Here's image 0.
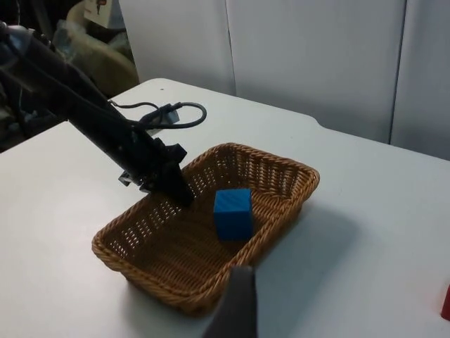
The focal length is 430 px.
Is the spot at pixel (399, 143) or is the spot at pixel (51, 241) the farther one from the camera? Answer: The spot at pixel (399, 143), it's more distant.
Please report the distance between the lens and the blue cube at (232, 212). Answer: Its depth is about 22.9 inches.
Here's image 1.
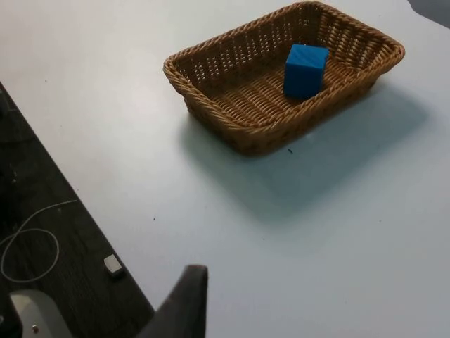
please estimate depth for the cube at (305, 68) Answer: It's about 22.5 inches away.
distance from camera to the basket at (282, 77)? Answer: It's about 25.3 inches away.
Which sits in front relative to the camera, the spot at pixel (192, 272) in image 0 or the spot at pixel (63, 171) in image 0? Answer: The spot at pixel (192, 272) in image 0, by the look of it.
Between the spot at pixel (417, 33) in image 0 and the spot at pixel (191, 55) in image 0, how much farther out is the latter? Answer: The spot at pixel (191, 55) in image 0 is farther by 16.3 inches.
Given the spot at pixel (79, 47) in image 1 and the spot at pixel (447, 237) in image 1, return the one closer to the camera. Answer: The spot at pixel (447, 237) in image 1 is closest.
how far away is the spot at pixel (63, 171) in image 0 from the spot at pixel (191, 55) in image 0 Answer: Around 19.5 inches.
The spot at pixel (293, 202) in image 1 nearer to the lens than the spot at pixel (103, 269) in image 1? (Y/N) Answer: Y.
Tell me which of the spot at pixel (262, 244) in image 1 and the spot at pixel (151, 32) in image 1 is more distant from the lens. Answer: The spot at pixel (151, 32) in image 1 is farther.
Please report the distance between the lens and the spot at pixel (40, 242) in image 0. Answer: Around 26.2 inches.
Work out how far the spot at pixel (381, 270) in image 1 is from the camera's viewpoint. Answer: About 17.0 inches from the camera.
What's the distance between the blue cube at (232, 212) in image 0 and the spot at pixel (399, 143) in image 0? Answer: Around 17.6 inches, point to point.
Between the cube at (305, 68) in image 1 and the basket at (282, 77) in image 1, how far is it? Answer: It's about 3.0 inches.
